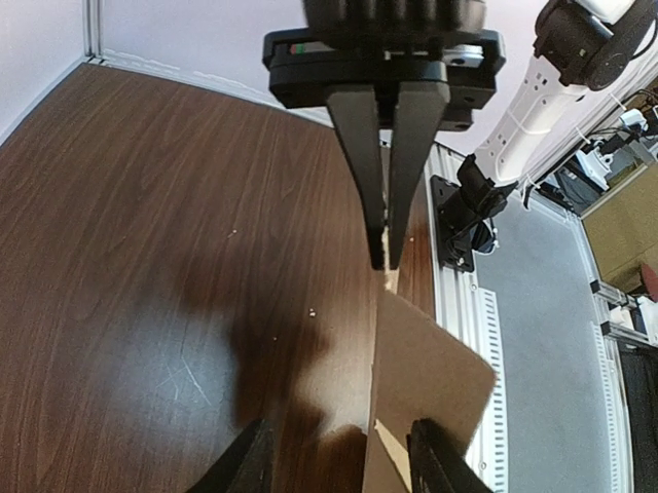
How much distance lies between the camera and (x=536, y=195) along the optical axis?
2.584 feet

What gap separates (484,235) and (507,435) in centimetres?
32.1

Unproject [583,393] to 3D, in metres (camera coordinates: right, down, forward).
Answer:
(0.487, 0.272, 0.532)

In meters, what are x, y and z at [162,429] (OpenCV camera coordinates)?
(-0.164, 0.163, 0.270)

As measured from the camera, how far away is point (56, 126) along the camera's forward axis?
1.144ft

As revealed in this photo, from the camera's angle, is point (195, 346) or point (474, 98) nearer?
point (474, 98)

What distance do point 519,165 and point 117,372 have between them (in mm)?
522

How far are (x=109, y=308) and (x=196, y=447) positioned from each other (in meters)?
0.16

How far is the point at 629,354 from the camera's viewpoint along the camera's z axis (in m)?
0.65

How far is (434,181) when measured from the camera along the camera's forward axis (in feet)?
1.93

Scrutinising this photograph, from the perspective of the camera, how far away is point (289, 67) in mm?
124

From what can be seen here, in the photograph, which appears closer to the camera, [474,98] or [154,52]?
[474,98]

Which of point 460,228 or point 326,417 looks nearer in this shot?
point 326,417

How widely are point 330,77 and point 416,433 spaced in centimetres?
12.3

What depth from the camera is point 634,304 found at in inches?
27.17

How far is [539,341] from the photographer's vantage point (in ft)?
1.77

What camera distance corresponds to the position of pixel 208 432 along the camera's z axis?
0.29 m
